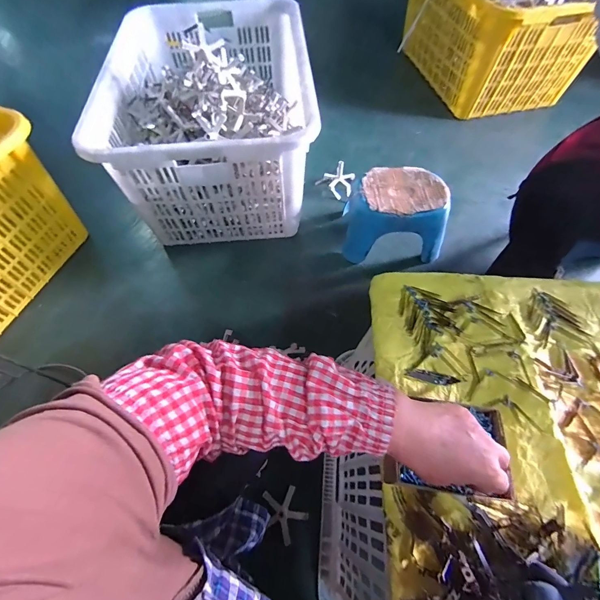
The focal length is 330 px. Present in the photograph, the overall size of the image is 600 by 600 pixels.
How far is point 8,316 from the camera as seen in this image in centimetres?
91.1

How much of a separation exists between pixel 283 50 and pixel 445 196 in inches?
32.84

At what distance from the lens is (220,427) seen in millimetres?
289

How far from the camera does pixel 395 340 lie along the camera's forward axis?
486 mm

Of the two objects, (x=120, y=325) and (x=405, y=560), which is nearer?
(x=405, y=560)

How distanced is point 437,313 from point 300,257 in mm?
631

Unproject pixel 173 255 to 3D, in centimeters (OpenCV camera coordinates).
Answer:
(-41.9, -14.8, 106.6)

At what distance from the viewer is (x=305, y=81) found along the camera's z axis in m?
0.859

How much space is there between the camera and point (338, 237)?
42.10 inches

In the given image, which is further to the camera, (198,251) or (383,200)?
(198,251)

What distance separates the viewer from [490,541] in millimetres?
366

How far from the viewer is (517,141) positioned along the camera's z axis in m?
1.260

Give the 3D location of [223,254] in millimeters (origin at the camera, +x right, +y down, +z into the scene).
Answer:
(-262, -153, 1096)

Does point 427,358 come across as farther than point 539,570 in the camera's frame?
Yes

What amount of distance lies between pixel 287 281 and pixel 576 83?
59.14 inches

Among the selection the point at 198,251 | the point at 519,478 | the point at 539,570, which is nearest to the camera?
the point at 539,570

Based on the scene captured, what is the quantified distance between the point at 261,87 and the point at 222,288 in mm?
713

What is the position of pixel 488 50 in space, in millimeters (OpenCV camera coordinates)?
(679, -903, 1189)

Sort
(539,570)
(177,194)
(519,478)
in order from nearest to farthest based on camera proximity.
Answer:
(539,570) → (519,478) → (177,194)

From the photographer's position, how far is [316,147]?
3.903 ft

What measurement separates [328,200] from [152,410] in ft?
3.473

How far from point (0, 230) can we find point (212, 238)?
0.536 metres

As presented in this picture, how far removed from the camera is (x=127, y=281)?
39.40 inches
